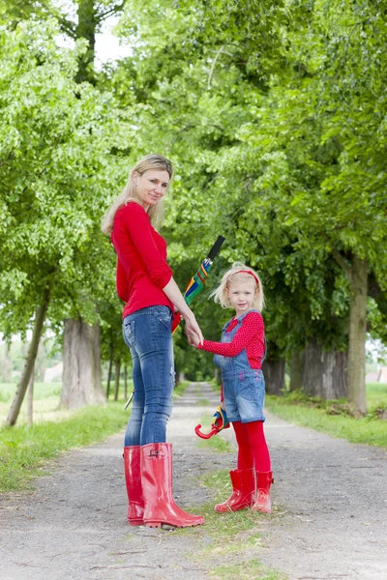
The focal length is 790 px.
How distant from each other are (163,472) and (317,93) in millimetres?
7649

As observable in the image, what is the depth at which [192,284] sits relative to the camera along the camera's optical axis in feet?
16.8

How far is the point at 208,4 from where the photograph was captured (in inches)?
318

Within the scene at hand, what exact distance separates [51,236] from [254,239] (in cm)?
962

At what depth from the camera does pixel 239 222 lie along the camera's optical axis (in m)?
19.9

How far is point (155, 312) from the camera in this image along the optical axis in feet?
15.6

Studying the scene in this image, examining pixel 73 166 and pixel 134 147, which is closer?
pixel 73 166

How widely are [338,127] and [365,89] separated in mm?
1692

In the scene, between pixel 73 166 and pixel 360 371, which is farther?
pixel 360 371

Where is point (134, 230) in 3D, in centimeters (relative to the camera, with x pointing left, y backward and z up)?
(35, -477, 36)

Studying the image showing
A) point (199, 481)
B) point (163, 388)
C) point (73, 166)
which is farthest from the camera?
point (73, 166)

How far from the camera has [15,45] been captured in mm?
11648

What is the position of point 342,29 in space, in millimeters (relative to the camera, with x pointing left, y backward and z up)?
(-1837, -9711, 3204)

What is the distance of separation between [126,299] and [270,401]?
20.4 m

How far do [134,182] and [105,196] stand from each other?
297 inches

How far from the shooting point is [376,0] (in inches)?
330

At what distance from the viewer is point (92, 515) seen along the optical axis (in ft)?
16.9

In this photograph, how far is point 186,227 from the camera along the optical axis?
21.5m

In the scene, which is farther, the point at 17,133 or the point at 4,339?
the point at 4,339

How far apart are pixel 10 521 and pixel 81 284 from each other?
8391 millimetres

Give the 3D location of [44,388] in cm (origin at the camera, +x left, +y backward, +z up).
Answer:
(1069, -5688, -707)

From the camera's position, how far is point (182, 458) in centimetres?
881

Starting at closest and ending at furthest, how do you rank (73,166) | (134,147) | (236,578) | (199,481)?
(236,578)
(199,481)
(73,166)
(134,147)
